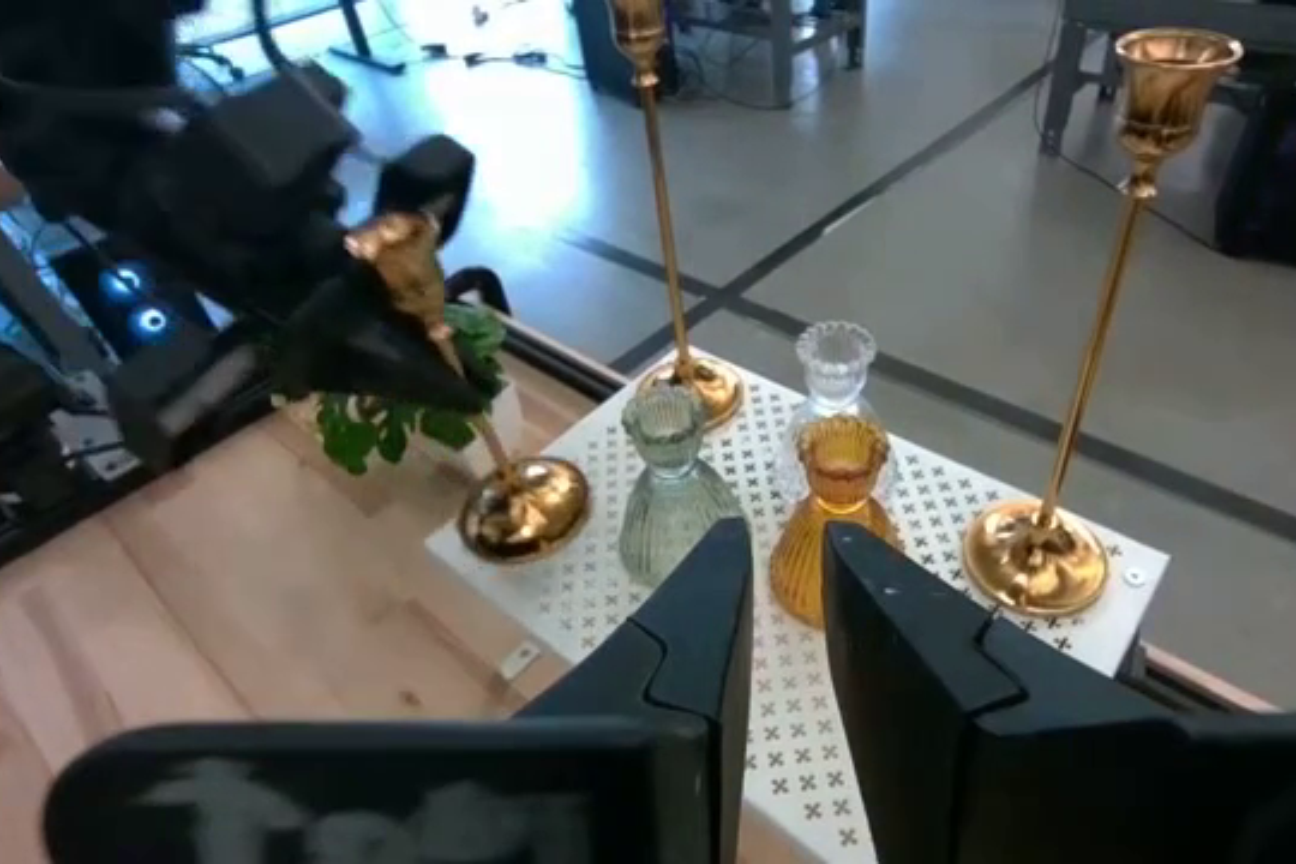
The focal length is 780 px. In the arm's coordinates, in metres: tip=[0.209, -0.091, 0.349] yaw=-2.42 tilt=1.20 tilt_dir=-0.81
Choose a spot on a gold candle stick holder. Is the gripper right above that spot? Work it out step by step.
Gold candle stick holder: pixel (526, 510)
Where the gripper would land: below the image
Gap right in the image ~ -0.141 m
Gap up in the image ~ 0.207 m
Image right, in the arm's axes = (cos(yaw), sin(yaw)) = (cos(-2.42), sin(-2.42)) = (-0.751, -0.661)
Image up, in the arm's axes = (-sin(yaw), cos(yaw)) = (0.661, -0.751)
Move = gap right * image right + gap up * image up = -0.141 * (-0.751, -0.661) + 0.207 * (0.661, -0.751) = (0.243, -0.062) m
New position = tip + move = (0.209, -0.091) + (0.243, -0.062) = (0.452, -0.153) m
Distance to move = sqrt(0.243**2 + (-0.062)**2) = 0.251 m
Lined up (within 0.02 m)? 0.251 >= 0.02, so no
